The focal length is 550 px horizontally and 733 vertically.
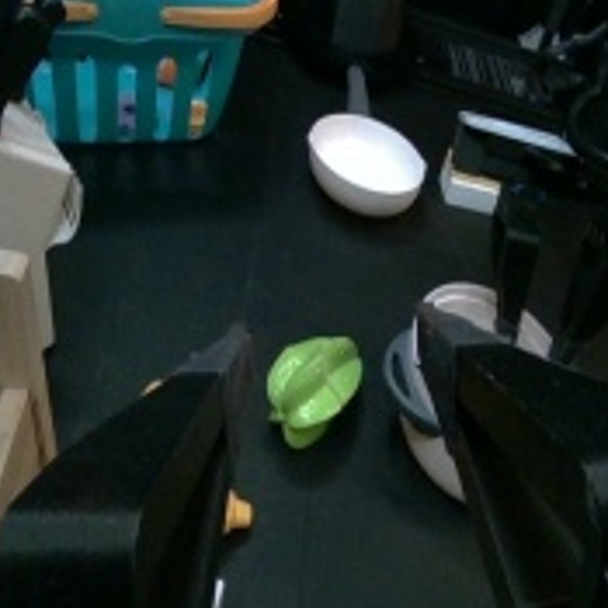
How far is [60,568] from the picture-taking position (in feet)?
0.235

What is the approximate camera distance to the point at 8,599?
7.2 centimetres

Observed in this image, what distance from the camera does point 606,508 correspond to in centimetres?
7.2

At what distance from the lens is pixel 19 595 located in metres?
0.072

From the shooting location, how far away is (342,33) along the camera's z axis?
2.147 ft
